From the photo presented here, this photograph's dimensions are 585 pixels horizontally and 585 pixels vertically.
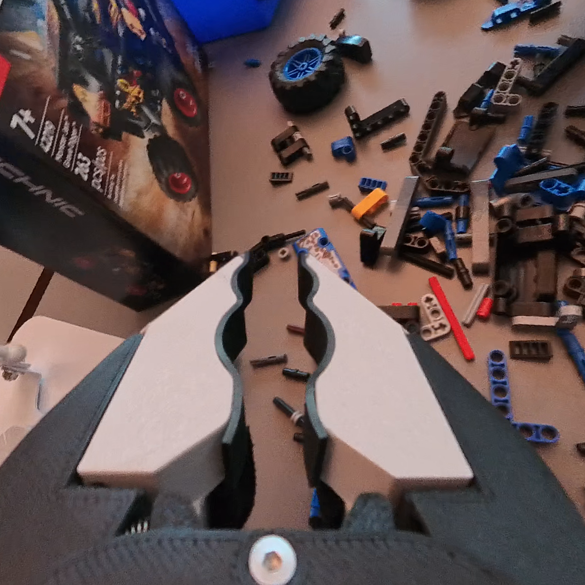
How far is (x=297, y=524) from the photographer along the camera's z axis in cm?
19.2

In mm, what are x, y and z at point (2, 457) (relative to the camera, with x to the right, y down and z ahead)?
(-220, 124, 273)

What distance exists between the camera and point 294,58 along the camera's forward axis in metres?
0.29

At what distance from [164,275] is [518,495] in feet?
0.77

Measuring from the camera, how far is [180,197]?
26.2 centimetres

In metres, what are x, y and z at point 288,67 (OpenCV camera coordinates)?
(-0.005, -0.173, 0.293)

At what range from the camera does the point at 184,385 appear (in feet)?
0.26

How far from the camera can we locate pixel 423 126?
243 mm

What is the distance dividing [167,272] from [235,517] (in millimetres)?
154

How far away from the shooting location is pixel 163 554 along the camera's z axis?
0.05 meters

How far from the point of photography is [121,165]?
210 mm

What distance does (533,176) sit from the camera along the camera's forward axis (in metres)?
0.20

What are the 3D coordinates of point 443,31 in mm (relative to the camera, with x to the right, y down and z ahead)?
(104, -183, 275)

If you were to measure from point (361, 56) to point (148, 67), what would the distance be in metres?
0.15

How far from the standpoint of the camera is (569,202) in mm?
193

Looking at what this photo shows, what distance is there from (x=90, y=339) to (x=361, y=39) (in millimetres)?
307
